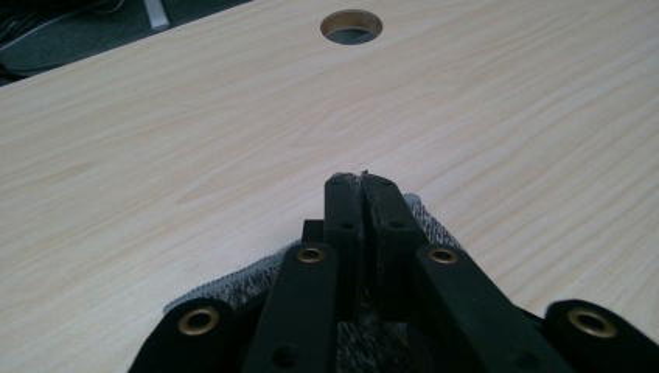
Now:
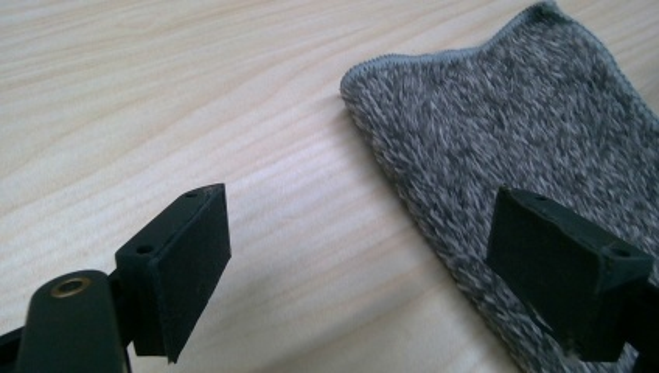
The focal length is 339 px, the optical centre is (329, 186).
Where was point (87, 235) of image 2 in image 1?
out of view
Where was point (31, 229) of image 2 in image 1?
out of view
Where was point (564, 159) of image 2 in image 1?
out of view
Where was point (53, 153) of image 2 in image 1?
out of view
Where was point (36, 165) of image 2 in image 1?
out of view
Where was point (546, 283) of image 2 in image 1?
on the gripper
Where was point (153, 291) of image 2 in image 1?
on the gripper
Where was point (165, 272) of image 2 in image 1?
on the gripper
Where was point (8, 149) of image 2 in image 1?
out of view
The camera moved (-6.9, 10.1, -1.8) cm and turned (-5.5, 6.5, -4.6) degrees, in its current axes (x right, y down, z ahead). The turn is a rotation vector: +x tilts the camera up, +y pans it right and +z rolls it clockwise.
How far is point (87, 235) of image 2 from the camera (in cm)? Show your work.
Match in image 1: out of view, so can't triangulate
Depth by eye ≈ 11.8 cm
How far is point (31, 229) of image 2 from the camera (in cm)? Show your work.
Match in image 1: out of view, so can't triangulate
Depth by eye ≈ 11.7 cm
